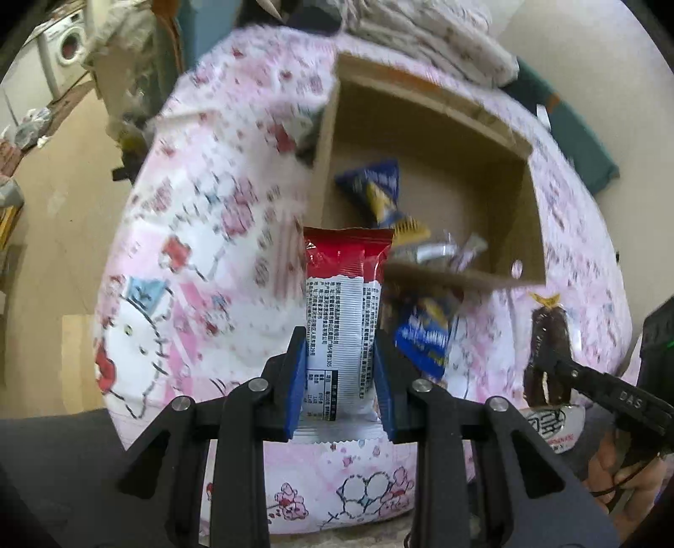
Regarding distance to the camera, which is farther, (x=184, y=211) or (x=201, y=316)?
(x=184, y=211)

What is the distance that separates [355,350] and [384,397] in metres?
0.032

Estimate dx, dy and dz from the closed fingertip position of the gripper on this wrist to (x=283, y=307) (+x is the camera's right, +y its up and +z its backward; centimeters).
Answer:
(-5.2, -0.1, -11.3)

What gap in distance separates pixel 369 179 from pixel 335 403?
0.739ft

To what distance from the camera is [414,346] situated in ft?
0.705

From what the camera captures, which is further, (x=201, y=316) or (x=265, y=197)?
(x=265, y=197)

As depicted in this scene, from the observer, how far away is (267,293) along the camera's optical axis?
0.243m

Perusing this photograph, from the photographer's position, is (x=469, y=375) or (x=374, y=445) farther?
(x=469, y=375)

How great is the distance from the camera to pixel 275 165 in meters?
0.308

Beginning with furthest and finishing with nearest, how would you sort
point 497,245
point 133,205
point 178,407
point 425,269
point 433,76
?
point 433,76, point 497,245, point 133,205, point 425,269, point 178,407

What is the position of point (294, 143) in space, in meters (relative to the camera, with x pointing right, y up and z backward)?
(-0.061, 0.176, -0.327)

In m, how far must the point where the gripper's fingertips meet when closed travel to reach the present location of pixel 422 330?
0.122

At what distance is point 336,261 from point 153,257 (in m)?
0.217

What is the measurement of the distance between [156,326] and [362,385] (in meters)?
0.200

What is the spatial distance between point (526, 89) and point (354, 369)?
1539mm

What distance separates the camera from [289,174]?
308 millimetres

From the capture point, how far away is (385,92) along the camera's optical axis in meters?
0.222

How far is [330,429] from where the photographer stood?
0.109 m

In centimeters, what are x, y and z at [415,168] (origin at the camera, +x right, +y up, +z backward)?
(10.8, 14.3, -33.3)

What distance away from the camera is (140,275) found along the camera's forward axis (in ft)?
0.690

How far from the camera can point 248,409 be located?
67 mm

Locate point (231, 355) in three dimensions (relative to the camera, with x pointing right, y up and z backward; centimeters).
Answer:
(-9.7, -7.7, -21.2)

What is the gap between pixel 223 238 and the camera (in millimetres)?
250

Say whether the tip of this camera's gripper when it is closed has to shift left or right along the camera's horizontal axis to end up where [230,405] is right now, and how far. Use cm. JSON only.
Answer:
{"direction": "left", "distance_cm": 3.3}

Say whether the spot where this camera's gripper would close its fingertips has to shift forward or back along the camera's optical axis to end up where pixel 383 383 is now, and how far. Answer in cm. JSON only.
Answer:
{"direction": "back", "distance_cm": 4.2}

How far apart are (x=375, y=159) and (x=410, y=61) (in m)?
0.670

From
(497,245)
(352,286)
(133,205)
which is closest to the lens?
(352,286)
